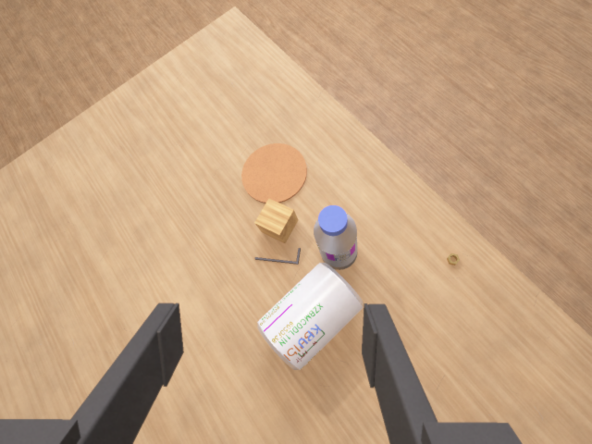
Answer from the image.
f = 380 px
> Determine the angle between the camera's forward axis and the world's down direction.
Approx. 22 degrees
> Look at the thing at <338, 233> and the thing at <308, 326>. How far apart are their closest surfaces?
Approx. 0.6 centimetres
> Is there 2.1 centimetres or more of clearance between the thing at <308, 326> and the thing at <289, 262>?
Yes
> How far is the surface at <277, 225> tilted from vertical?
Approx. 90 degrees
